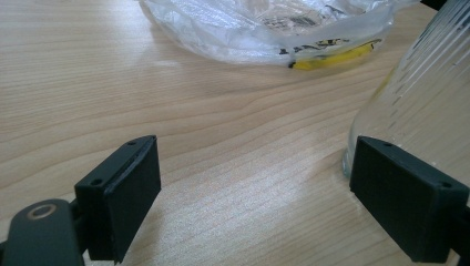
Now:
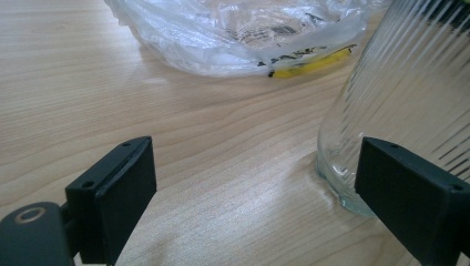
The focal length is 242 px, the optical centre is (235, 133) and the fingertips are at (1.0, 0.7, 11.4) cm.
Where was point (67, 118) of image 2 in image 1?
[69, 96]
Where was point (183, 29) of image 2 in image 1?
[204, 5]
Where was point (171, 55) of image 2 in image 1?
[186, 37]
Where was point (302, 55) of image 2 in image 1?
[325, 47]
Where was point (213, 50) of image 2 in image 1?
[236, 31]
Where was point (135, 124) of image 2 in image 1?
[146, 108]
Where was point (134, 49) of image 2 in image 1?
[146, 29]
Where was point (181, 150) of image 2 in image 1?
[195, 139]
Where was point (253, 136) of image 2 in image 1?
[274, 129]
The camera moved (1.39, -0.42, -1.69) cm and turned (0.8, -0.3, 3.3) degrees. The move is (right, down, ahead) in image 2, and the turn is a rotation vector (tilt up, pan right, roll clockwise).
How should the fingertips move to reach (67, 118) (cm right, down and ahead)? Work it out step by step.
Match in image 1: (69, 96)
Lens distortion: small
Without the rotation = (69, 96) rotated by (-0.8, 0.3, -3.3) degrees = (69, 109)
Shift in y = 109 - 118 = -9 px, too small to triangulate
Depth: about 16.9 cm
Right of the camera: about -11.9 cm
Down from the camera: about -1.1 cm
From the fingertips = (right, down, depth) - fingertips = (-11.9, -1.1, 16.9) - (1.0, 0.7, 11.4) = (-12.9, -1.8, 5.5) cm
Is that point where the fingertips would close? no
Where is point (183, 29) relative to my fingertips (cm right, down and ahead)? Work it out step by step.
Match in image 1: (204, 5)
Lens distortion: small
Without the rotation = (204, 5) rotated by (-0.8, 0.3, -3.3) degrees = (198, 11)
Shift in y = 11 - 29 = -18 px
Pixels from centre = 11 - 133 = -122 px
Depth = (focal length * move down - pixels from centre * move ahead) / shift = (242 * (-0.42) - (-122) * (-1.69)) / (-18) = (-101.64 - 206.18) / (-18) = -307.82 / (-18) = 17.1 cm
Right of the camera = (x - centre x) * depth / focal length = (183 - 235) * 17.1 / 242 = -3.7 cm
Down from the camera = (y - centre y) * depth / focal length = (29 - 133) * 17.1 / 242 = -7.3 cm
From the fingertips = (right, down, depth) - fingertips = (-3.7, -7.3, 17.1) - (1.0, 0.7, 11.4) = (-4.7, -8.0, 5.7) cm
Is that point where the fingertips would close? no
